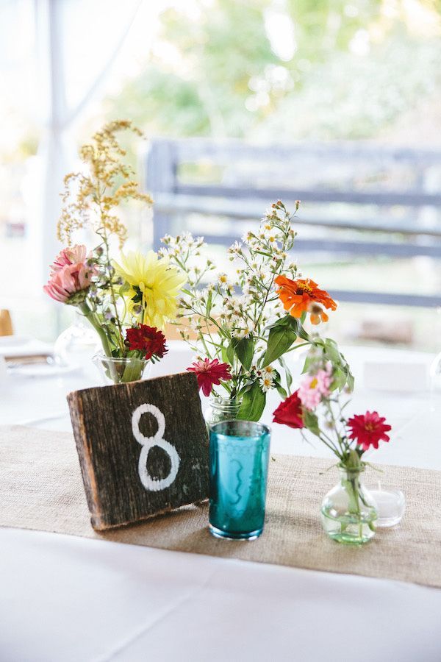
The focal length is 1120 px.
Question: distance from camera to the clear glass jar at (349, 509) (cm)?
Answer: Around 110 cm.

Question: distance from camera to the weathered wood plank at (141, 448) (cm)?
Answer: Around 114 cm.

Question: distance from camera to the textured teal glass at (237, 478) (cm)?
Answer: Around 109 cm.

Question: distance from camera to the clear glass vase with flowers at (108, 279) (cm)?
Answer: Around 114 cm.

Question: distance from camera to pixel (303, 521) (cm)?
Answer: Around 115 cm.

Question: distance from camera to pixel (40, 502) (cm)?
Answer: Around 119 cm.

